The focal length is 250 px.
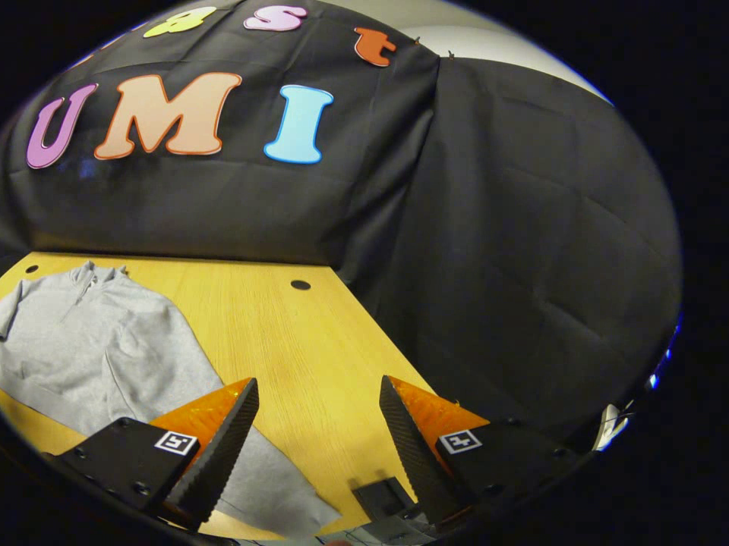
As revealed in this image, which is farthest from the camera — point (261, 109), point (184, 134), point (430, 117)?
point (430, 117)

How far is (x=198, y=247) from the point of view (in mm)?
585

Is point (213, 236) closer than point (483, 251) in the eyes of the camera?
Yes

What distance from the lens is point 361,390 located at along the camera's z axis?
0.35 m

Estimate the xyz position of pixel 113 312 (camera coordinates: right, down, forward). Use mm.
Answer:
(-441, 80, 254)

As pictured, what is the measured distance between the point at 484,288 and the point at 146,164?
104.1 centimetres

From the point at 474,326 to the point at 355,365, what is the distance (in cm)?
45.8

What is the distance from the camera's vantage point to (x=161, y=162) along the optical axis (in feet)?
1.35

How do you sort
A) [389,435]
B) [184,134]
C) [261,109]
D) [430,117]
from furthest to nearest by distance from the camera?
[430,117] → [261,109] → [184,134] → [389,435]

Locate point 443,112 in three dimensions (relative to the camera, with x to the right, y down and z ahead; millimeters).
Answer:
(353, -713, 732)

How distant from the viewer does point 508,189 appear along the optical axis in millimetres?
607

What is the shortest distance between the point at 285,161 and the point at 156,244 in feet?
1.54

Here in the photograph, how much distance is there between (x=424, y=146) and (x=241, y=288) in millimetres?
859

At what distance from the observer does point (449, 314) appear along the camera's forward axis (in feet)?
2.50

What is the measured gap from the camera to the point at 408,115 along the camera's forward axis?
733 millimetres

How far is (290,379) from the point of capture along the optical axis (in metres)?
0.33

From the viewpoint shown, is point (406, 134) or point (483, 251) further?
point (406, 134)

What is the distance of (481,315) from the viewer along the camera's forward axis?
0.68 metres

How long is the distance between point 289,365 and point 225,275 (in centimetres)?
35.7

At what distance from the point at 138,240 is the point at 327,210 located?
0.60 metres

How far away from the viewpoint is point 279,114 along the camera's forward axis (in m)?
0.54

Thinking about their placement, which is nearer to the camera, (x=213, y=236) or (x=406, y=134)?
(x=213, y=236)

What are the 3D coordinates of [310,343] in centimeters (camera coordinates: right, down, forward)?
(-9.6, 15.0, 42.8)
